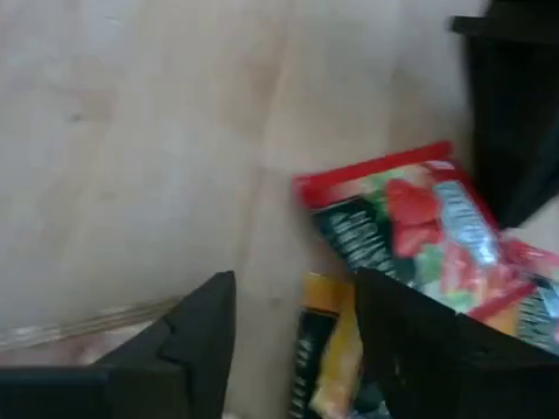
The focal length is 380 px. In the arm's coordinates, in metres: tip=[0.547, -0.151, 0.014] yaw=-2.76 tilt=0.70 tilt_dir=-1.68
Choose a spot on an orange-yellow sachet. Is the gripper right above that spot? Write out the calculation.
Orange-yellow sachet: at (323, 350)
Going straight down, the gripper lands at: (280, 281)
Gap right in the picture ≈ 0.011 m
Gap up in the picture ≈ -0.021 m
Picture right, in the arm's axes = (cos(yaw), sin(yaw)) = (cos(-2.76), sin(-2.76)) = (-0.928, -0.372)
Picture up, in the arm's axes = (-sin(yaw), cos(yaw)) = (0.372, -0.928)
Move = gap right * picture right + gap up * picture up = 0.011 * (-0.928, -0.372) + (-0.021) * (0.372, -0.928) = (-0.018, 0.015) m
New position = tip + move = (0.547, -0.151) + (-0.018, 0.015) = (0.529, -0.136) m
Length of the move = sqrt((-0.018)^2 + 0.015^2) = 0.023 m
Lined up (within 0.02 m)? 0.023 >= 0.02, so no
